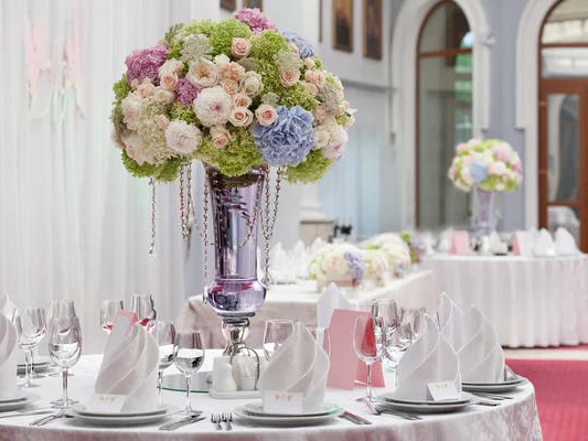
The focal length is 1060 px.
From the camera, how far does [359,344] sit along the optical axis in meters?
2.46

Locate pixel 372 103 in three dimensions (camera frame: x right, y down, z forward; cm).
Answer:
(104, -156, 1404)

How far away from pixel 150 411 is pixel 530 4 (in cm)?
1247

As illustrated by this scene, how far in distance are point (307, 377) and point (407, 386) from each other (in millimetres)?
287

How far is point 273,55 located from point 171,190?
3.81m

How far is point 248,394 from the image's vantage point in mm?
2578

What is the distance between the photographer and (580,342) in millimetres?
9051

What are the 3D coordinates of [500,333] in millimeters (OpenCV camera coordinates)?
(1712, 938, 8800)

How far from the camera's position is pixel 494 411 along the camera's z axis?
2348 mm

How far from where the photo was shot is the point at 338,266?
5.29 metres

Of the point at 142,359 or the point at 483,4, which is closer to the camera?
the point at 142,359

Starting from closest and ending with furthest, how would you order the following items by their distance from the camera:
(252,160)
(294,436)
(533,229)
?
1. (294,436)
2. (252,160)
3. (533,229)

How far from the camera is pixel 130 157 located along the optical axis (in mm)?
2868

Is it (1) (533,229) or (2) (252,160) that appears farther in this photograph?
(1) (533,229)

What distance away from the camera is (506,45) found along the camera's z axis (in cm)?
1382

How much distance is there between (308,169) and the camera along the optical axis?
2.86m

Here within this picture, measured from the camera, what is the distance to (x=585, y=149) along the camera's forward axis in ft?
45.5

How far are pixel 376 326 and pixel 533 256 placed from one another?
663 cm

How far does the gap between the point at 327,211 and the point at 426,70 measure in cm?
275

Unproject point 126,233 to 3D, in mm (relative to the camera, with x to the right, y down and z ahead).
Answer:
(-939, 71, 5936)

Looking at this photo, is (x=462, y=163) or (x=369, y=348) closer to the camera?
(x=369, y=348)

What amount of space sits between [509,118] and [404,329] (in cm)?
1158

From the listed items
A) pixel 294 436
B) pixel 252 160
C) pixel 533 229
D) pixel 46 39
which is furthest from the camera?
pixel 533 229
